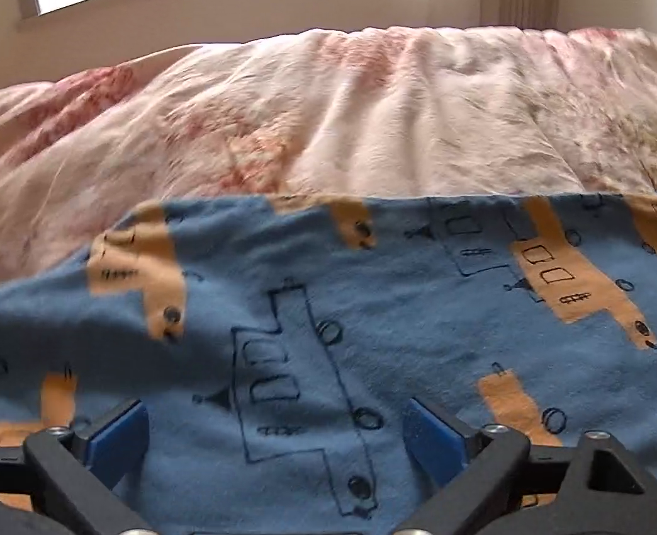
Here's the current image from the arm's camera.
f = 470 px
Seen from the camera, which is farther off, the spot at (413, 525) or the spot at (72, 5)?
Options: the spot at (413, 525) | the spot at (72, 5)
the spot at (72, 5)
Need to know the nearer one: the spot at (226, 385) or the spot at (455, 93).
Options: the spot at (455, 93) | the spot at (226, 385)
the spot at (226, 385)
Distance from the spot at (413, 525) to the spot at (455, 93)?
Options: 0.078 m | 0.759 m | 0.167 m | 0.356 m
0.356 m
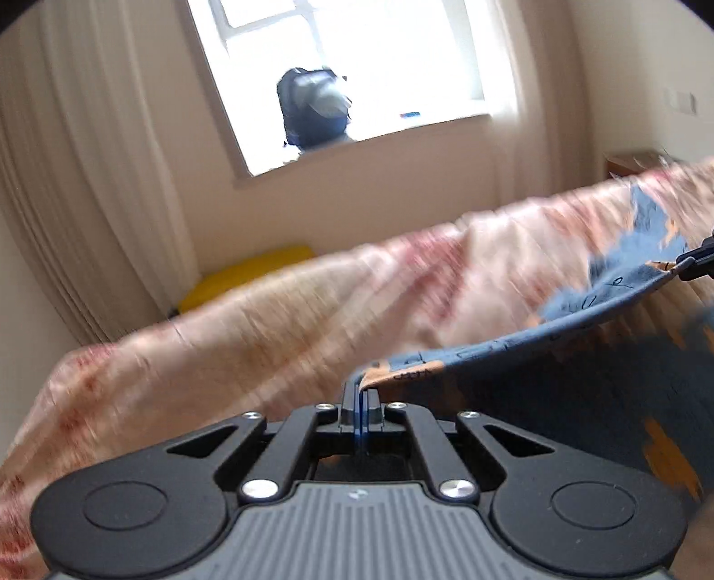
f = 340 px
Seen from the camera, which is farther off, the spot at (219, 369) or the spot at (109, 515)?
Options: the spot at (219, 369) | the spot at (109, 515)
the spot at (219, 369)
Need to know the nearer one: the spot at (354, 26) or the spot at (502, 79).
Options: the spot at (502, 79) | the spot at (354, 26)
the spot at (502, 79)
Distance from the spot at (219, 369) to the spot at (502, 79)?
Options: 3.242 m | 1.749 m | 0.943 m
1.749 m
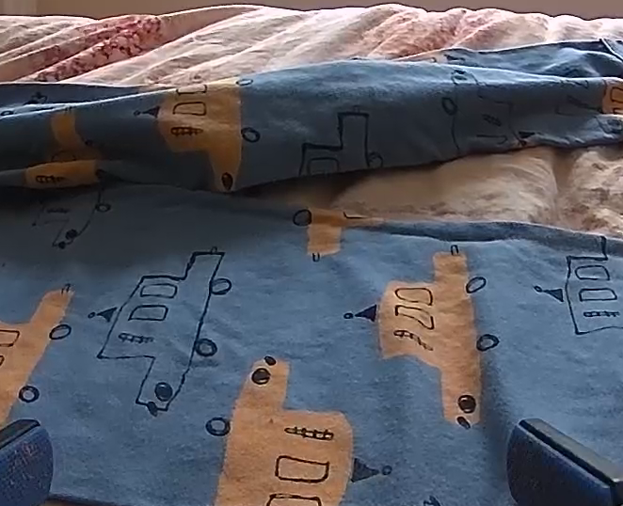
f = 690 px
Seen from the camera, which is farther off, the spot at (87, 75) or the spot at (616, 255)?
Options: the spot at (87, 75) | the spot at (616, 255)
the spot at (87, 75)
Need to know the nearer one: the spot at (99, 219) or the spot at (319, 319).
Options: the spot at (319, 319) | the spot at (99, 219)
the spot at (319, 319)
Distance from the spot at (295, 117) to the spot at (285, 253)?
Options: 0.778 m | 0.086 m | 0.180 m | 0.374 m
0.086 m
